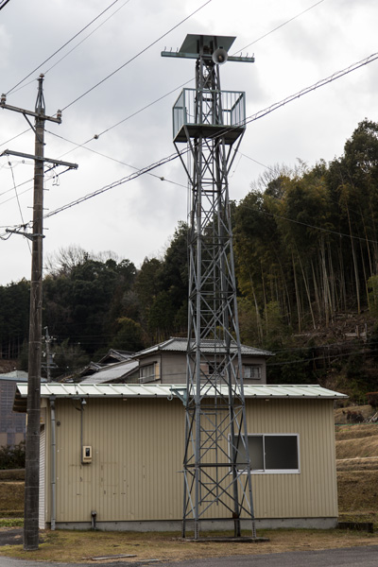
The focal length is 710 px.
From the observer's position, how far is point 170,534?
1453 cm

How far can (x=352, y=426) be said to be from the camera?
31578 millimetres

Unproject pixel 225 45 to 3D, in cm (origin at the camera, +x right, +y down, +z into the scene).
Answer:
(81, -530, 1582)

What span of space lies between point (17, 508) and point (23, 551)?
1183 cm

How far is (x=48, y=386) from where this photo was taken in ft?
50.6

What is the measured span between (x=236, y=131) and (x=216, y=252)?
8.82ft

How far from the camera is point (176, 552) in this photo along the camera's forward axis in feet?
37.5

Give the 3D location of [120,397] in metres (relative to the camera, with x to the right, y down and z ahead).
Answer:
(-1.47, 2.43, 15.16)

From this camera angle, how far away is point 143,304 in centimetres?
6550

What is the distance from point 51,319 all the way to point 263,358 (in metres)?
38.6

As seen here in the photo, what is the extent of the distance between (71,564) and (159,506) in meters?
5.17

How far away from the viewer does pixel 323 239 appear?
4216 cm

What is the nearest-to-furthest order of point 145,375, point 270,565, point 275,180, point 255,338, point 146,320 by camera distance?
1. point 270,565
2. point 145,375
3. point 255,338
4. point 275,180
5. point 146,320

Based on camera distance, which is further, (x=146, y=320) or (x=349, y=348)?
(x=146, y=320)

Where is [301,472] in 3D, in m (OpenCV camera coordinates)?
(2.51, 4.20, 15.77)

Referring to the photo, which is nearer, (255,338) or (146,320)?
(255,338)

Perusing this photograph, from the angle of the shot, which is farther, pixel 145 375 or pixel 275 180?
pixel 275 180

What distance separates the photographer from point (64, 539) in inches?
508

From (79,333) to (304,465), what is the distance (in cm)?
5744

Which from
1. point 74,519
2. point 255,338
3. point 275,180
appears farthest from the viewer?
point 275,180

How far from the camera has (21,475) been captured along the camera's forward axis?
30.5 meters

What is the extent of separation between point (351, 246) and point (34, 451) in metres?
34.3

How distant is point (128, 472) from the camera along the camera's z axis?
15.1 metres
